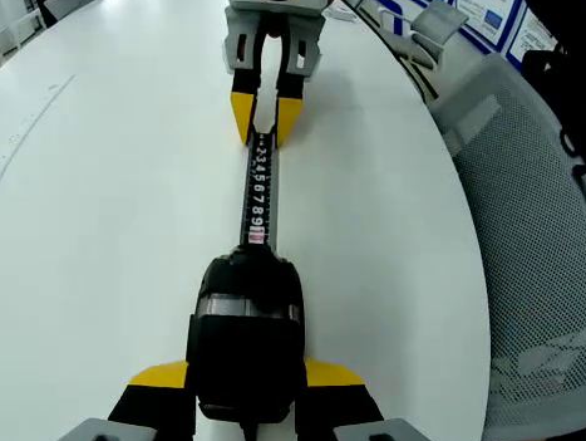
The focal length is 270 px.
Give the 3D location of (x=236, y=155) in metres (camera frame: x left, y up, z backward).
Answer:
(0.052, 0.062, -0.241)

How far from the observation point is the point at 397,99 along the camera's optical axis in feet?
1.13

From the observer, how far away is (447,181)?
279mm

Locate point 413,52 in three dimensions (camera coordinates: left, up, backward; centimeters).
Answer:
(-93.8, 124.5, -153.8)

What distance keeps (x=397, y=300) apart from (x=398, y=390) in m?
0.07

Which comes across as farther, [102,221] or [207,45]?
[207,45]

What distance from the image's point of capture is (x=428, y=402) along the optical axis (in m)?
0.16

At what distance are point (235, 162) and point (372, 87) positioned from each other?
0.25 metres

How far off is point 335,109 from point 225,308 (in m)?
0.28

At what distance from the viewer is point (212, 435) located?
4.93 inches

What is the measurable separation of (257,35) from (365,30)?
18.94 inches

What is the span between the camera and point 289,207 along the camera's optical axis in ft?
0.72

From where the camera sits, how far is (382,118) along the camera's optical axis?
1.018 ft

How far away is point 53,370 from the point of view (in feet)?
0.38

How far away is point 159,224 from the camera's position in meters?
0.19

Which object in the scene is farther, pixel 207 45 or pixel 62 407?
pixel 207 45

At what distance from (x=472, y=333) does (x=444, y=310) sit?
45 millimetres

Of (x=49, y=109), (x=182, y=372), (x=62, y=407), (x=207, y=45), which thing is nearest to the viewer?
(x=182, y=372)

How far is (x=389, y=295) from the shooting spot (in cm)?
19.9

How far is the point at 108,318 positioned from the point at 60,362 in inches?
2.42

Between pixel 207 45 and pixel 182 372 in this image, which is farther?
pixel 207 45

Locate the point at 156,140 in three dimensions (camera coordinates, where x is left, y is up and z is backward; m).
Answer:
(0.137, 0.085, -0.238)

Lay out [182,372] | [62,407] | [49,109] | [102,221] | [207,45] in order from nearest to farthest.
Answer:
1. [182,372]
2. [62,407]
3. [102,221]
4. [49,109]
5. [207,45]
